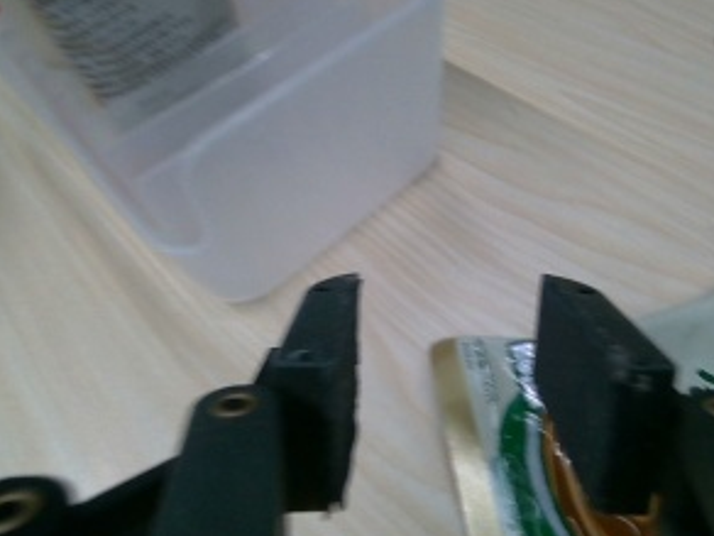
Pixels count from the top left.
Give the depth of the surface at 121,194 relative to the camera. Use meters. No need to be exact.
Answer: 0.22 m
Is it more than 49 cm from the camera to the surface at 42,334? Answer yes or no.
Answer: No
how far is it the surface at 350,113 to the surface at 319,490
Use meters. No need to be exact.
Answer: 0.15 m
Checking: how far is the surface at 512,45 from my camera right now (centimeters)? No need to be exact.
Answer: 30 cm
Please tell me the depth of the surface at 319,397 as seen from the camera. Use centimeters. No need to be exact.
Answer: 7 cm
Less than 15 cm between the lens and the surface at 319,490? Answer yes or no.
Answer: Yes
